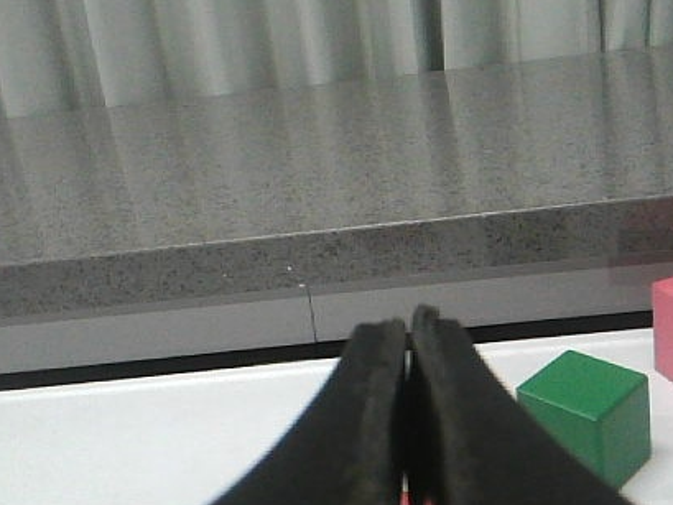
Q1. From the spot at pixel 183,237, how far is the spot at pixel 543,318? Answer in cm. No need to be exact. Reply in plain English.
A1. The spot at pixel 543,318 lies at a distance from the spot at pixel 183,237 of about 26 centimetres.

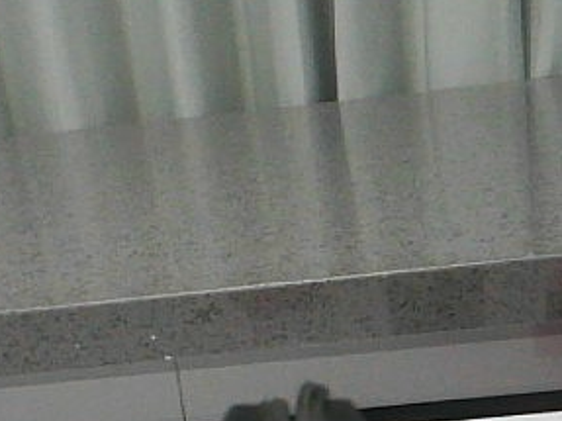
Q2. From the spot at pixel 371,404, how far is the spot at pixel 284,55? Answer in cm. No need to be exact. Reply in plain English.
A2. The spot at pixel 284,55 lies at a distance from the spot at pixel 371,404 of about 64 centimetres.

